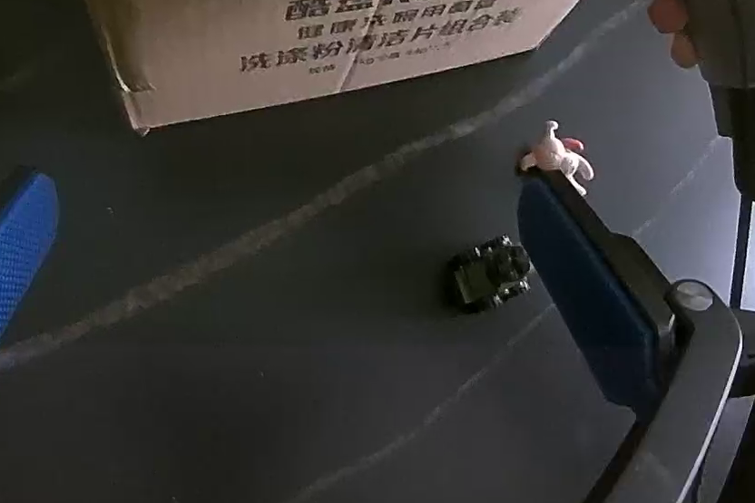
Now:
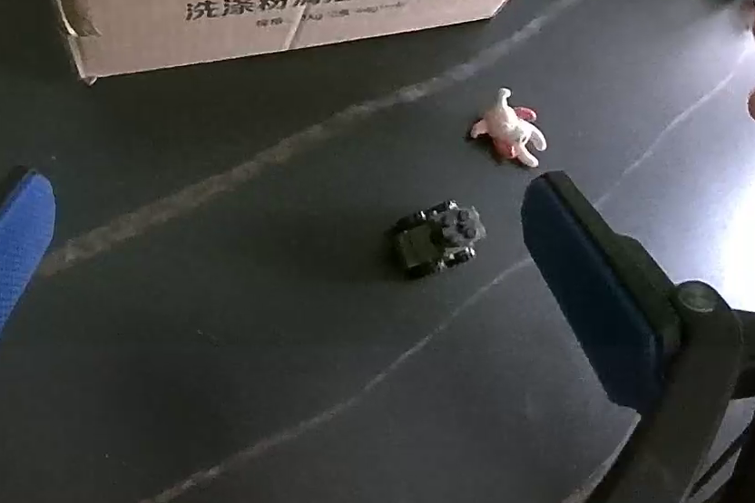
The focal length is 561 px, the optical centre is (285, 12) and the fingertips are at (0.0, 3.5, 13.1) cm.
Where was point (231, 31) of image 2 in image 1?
[285, 79]
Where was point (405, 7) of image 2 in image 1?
[453, 46]
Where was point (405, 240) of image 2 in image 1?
[461, 277]
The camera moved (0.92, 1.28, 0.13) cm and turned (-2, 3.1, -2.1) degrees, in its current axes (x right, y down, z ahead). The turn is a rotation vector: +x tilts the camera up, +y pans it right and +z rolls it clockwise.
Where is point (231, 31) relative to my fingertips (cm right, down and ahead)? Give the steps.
Match in image 1: (285, 79)
Lens distortion: small
Corrected for the turn = (285, 79) rotated by (2, -3.1, 2.1) degrees = (253, 59)
Parallax in y = 59 - 31 = 28 px
Pixels from centre = 59 - 12 = 47 px
Depth = (focal length × move down - pixels from centre × move ahead) / parallax = (561 × 1.28 - 47 × 0.13) / 28 = (718.08 - 6.11) / 28 = 711.97 / 28 = 25.4 cm
Right of the camera = (x - centre x) × depth / focal length = (231 - 285) × 25.4 / 561 = -2.4 cm
Down from the camera = (y - centre y) × depth / focal length = (31 - 12) × 25.4 / 561 = 0.9 cm
From the fingertips = (right, down, depth) - fingertips = (-2.4, 0.9, 25.4) - (0.0, 3.5, 13.1) = (-2.4, -2.6, 12.3) cm
Is that point where the fingertips would close? no
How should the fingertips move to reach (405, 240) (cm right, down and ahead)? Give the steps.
Match in image 1: (461, 277)
Lens distortion: too large to triangulate
Estimated depth ≈ 22.1 cm
Right of the camera ≈ 5.1 cm
Down from the camera ≈ 9.7 cm
From the fingertips = (right, down, depth) - fingertips = (5.1, 9.7, 22.1) - (0.0, 3.5, 13.1) = (5.1, 6.2, 9.0) cm
Is that point where the fingertips would close? no
